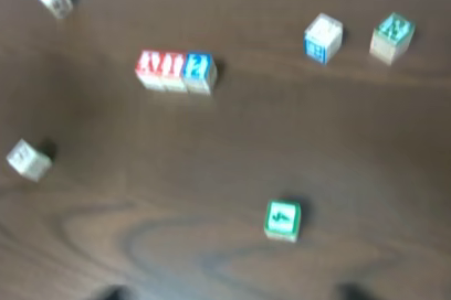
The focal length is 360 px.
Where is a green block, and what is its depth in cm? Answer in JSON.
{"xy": [395, 29], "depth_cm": 36.8}
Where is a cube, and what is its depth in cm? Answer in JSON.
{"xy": [324, 32], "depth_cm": 38.5}
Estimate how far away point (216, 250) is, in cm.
36.9
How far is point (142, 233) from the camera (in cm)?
39.4
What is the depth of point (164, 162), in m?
0.414
